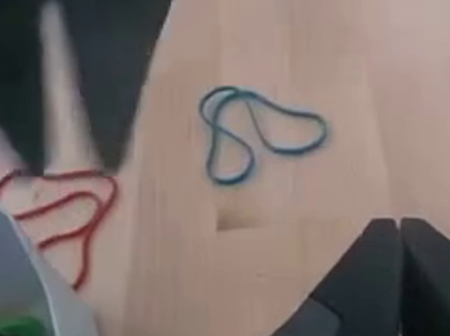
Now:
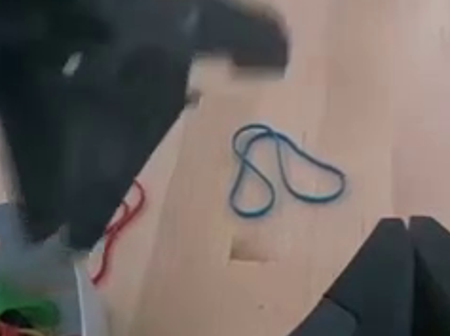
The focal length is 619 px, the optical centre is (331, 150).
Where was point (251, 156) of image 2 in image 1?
[223, 121]
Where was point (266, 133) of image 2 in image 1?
[235, 94]
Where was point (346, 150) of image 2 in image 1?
[322, 94]
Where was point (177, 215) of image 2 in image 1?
[154, 199]
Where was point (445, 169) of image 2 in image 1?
[431, 91]
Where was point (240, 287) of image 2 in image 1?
[232, 259]
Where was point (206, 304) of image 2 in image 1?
[198, 284]
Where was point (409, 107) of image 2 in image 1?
[381, 36]
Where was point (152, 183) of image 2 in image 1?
[122, 171]
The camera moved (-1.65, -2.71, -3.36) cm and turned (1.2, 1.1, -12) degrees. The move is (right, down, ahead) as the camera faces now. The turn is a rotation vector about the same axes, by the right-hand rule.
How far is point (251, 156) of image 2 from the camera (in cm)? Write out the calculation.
In image 1: (223, 121)
Lens distortion: small
With the camera's turn undone = (223, 121) rotated by (-1.2, -1.1, 12) degrees = (218, 111)
Shift in y = 111 - 156 = -45 px
Pixels from centre = 111 - 150 = -39 px
Depth = (focal length · move down - pixels from centre · move ahead) / shift = (619 · (-2.71) - (-39) · (-3.36)) / (-45) = (-1677.49 - 131.04) / (-45) = -1808.53 / (-45) = 40.2 cm
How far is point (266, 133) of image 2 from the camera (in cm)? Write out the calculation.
In image 1: (235, 94)
Lens distortion: small
With the camera's turn undone = (235, 94) rotated by (-1.2, -1.1, 12) degrees = (236, 87)
Shift in y = 87 - 133 = -46 px
Pixels from centre = 87 - 150 = -63 px
Depth = (focal length · move down - pixels from centre · move ahead) / shift = (619 · (-2.71) - (-63) · (-3.36)) / (-46) = (-1677.49 - 211.68) / (-46) = -1889.17 / (-46) = 41.1 cm
